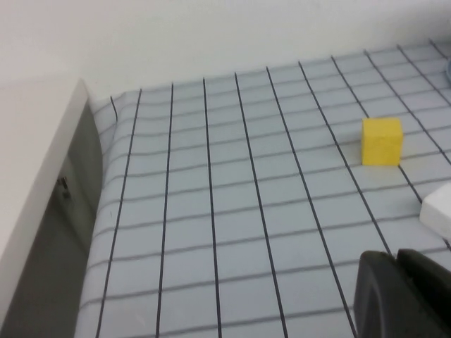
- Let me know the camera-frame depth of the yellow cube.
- 0.450 m
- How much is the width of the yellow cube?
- 0.041 m
